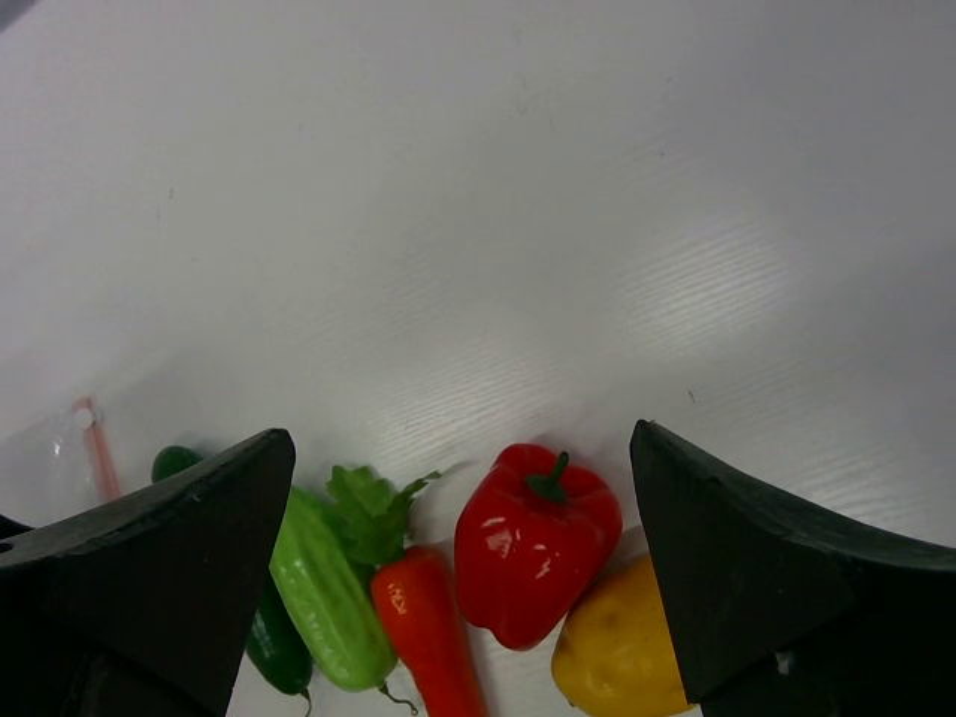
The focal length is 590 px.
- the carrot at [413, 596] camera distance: 31.6 cm.
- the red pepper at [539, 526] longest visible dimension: 9.3 cm.
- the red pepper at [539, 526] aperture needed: 6.6 cm.
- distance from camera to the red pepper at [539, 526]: 26.3 cm.
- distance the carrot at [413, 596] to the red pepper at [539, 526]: 9.7 cm.
